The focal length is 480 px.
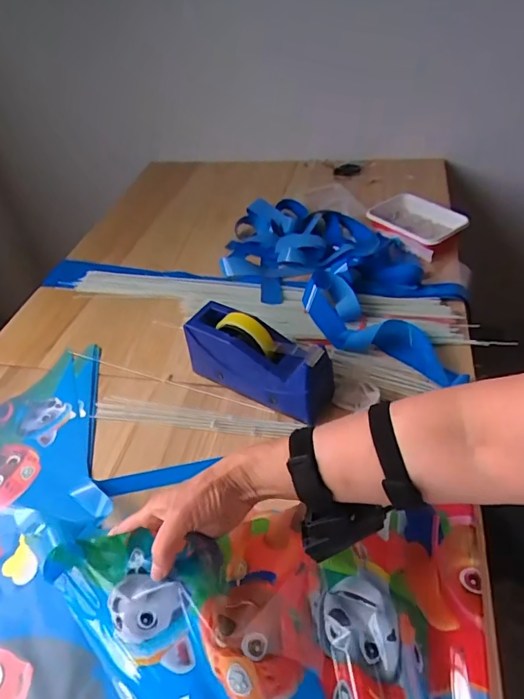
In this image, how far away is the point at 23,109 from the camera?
48.73 inches

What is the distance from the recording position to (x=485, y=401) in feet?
1.085

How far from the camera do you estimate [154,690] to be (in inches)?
14.78

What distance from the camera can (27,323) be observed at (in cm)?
93.9

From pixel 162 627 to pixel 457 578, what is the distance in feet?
0.916

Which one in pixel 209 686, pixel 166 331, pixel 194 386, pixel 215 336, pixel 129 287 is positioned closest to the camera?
pixel 209 686

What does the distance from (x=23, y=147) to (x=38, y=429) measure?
1.032 m

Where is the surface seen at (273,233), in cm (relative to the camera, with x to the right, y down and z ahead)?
(2.3, -23.8, 99.1)

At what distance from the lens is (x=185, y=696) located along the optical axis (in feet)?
1.207

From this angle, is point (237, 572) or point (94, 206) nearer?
point (237, 572)

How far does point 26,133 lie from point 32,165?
0.360ft

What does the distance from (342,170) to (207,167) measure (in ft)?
1.096

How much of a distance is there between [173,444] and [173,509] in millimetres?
232

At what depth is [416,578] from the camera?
456 millimetres

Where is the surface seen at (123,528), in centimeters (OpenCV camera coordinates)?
(-12.2, 15.8, 42.7)

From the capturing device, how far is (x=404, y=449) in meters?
0.352

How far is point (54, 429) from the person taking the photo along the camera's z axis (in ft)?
2.181

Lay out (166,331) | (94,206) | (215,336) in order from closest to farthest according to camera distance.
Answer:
1. (215,336)
2. (166,331)
3. (94,206)

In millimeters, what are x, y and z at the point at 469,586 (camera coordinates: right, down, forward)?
(198, 227, 462)

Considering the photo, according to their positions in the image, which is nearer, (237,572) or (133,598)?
(133,598)

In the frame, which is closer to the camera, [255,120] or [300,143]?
[255,120]

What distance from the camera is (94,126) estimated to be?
1221mm

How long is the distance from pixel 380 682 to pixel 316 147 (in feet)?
3.456
